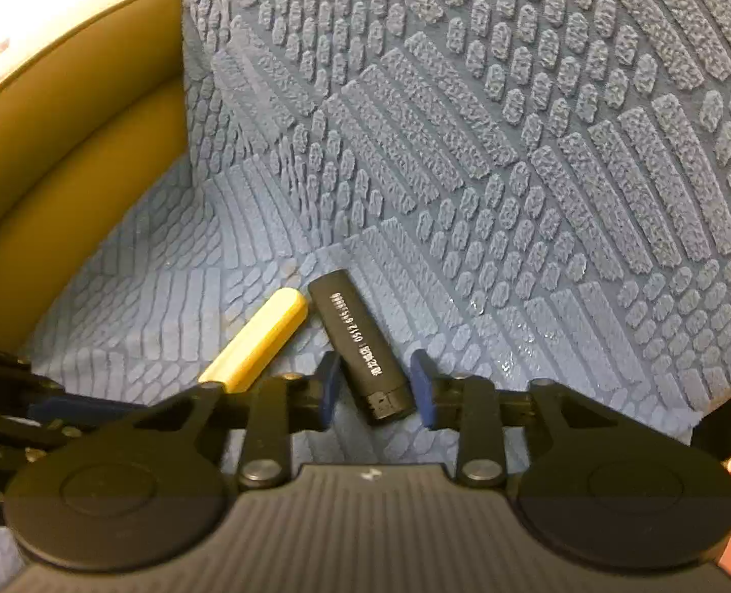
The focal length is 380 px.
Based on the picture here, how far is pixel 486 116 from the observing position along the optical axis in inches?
3.76

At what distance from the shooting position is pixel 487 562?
0.040m

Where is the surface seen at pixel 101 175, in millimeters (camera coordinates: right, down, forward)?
(-175, -77, 191)

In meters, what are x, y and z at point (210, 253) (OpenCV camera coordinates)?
(-0.085, -0.023, 0.192)

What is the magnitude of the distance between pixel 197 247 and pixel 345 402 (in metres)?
0.125

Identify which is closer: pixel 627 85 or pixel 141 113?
pixel 627 85

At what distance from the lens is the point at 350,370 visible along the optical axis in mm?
137

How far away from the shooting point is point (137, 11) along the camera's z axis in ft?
0.454

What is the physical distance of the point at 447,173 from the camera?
11.4 cm

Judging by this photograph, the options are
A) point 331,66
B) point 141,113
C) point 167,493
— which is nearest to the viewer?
point 167,493

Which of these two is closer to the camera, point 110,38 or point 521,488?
point 521,488

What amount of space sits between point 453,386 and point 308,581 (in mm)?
68

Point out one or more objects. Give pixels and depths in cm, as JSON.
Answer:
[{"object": "black cylinder", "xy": [362, 349], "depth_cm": 14.0}]

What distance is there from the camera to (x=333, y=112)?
0.128 meters

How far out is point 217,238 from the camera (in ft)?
0.633

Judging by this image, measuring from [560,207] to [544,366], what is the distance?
0.195 ft

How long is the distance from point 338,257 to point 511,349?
0.083 meters

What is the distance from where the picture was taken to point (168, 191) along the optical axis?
8.42 inches
